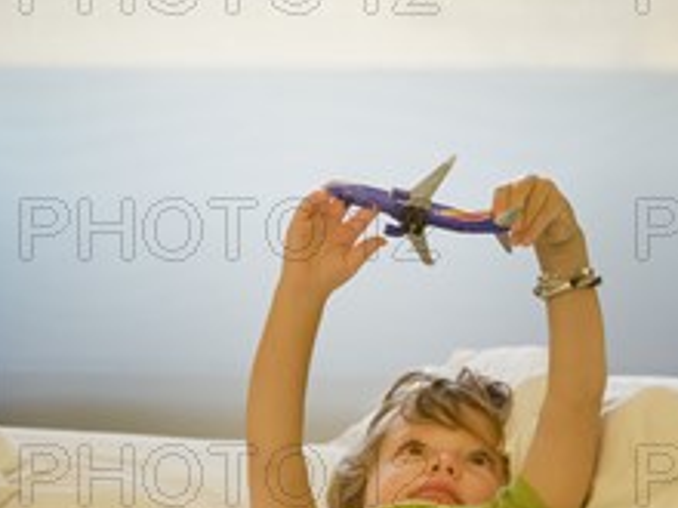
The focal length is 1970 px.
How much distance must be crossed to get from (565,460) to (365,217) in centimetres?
33

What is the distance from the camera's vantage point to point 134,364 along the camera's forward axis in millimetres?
3522

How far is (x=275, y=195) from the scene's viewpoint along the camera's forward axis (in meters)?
3.46

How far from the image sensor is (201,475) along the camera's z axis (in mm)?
2491

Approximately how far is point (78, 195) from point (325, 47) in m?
0.51

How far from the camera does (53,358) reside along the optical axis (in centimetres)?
353

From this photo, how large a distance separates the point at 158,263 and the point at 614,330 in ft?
2.68

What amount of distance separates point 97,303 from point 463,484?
1589 mm

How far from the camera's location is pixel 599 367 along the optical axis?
2.02 meters

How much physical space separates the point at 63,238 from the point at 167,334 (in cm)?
25

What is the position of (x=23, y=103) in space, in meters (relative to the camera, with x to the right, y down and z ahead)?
(-0.56, -0.27, 3.50)

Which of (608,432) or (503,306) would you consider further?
(503,306)

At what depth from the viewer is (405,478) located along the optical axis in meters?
2.03

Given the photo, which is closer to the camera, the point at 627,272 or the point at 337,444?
the point at 337,444

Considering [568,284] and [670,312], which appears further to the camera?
[670,312]

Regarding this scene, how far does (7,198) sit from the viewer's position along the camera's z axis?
138 inches

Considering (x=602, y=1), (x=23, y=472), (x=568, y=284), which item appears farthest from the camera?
(x=602, y=1)

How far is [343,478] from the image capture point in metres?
2.10

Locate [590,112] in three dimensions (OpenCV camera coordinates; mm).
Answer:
(436, -246, 3431)

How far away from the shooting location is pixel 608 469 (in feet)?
6.69

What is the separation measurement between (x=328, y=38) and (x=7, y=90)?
579 mm

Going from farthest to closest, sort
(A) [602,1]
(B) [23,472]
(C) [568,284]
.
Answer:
(A) [602,1] > (B) [23,472] > (C) [568,284]

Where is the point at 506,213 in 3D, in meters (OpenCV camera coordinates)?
(0.16, -0.04, 1.91)
